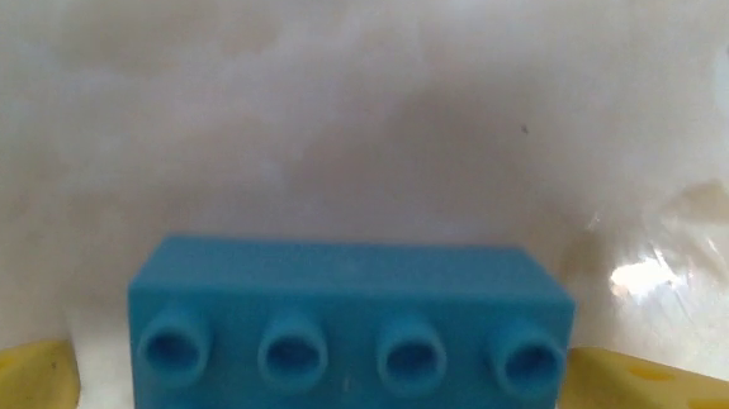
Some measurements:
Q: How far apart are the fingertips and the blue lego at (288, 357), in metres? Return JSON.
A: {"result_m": 0.026}
